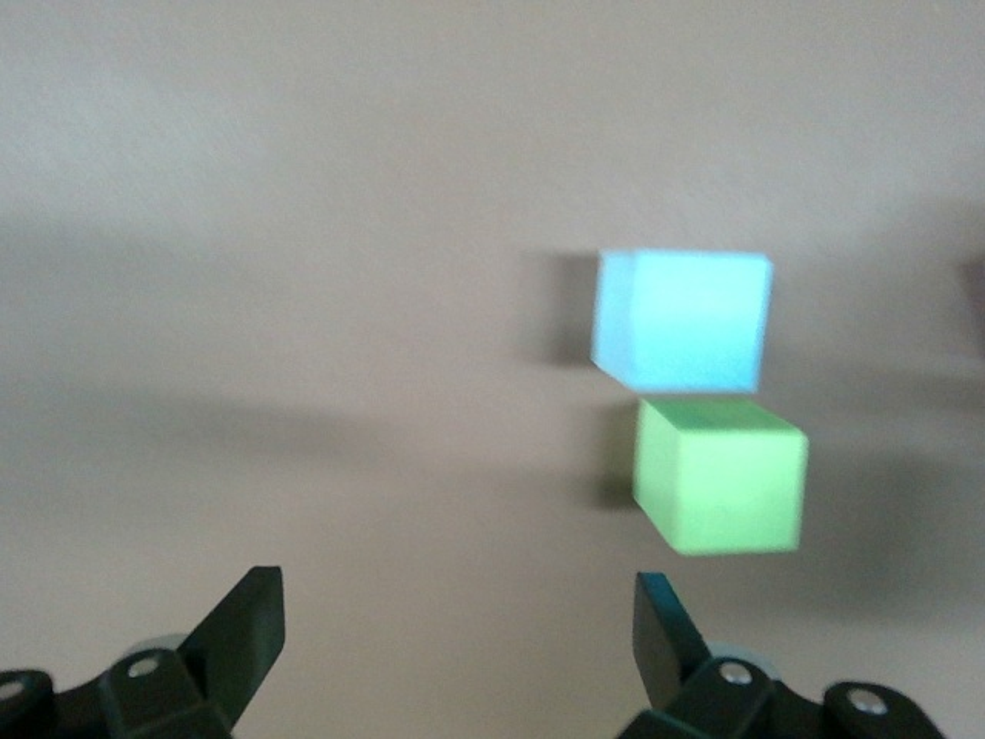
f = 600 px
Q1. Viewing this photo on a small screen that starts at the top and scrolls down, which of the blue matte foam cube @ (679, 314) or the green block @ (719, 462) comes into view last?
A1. the green block

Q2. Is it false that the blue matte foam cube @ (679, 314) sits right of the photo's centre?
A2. no

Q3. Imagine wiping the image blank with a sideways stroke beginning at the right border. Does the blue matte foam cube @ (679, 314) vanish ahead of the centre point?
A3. yes

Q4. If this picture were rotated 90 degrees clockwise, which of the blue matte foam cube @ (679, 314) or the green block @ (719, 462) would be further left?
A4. the green block

